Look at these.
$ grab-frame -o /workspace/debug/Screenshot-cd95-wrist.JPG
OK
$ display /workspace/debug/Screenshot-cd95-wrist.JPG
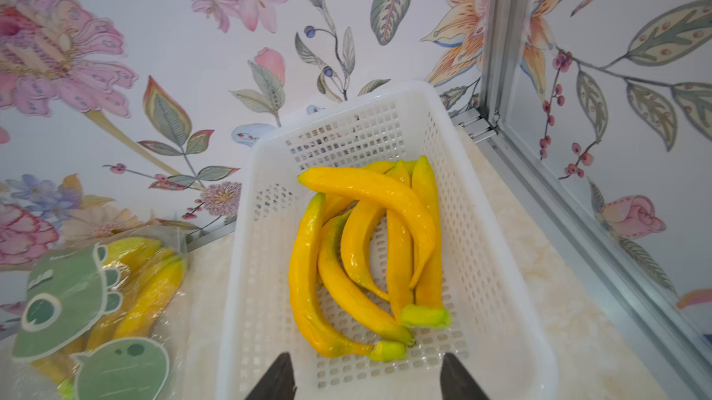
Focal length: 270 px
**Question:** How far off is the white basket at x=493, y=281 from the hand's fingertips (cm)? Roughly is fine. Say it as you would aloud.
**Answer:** seventeen centimetres

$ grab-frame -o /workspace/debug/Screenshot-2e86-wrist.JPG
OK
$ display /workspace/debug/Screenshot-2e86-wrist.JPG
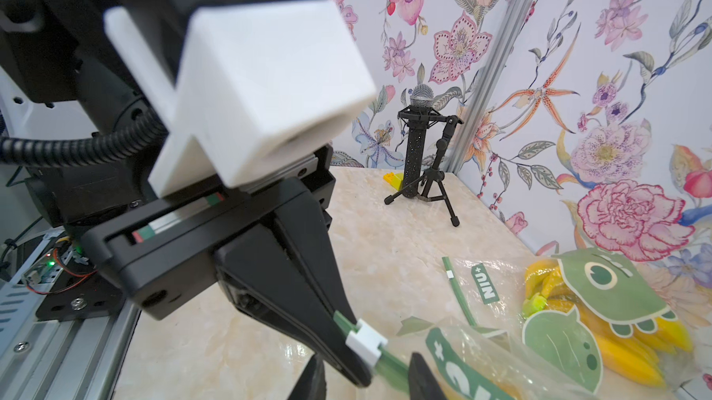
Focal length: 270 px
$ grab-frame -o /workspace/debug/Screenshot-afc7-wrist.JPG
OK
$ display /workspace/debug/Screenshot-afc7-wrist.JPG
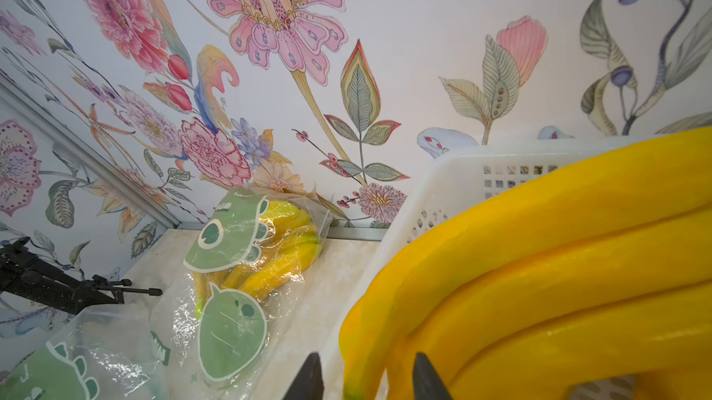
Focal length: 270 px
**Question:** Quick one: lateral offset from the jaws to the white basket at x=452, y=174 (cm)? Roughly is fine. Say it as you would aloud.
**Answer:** right: eight centimetres

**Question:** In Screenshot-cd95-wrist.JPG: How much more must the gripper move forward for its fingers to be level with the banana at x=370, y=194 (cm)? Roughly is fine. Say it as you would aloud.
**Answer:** twenty-two centimetres

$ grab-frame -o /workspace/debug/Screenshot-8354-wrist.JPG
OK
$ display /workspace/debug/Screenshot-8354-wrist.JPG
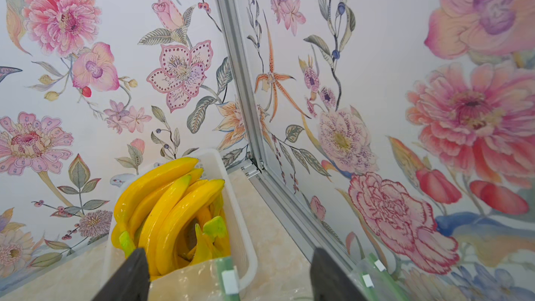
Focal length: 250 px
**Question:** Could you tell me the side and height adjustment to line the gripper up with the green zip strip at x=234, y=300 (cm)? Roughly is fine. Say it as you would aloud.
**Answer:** left: zero centimetres, down: twelve centimetres

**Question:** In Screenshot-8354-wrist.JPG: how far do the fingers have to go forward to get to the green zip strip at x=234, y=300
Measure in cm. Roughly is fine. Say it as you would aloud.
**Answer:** six centimetres

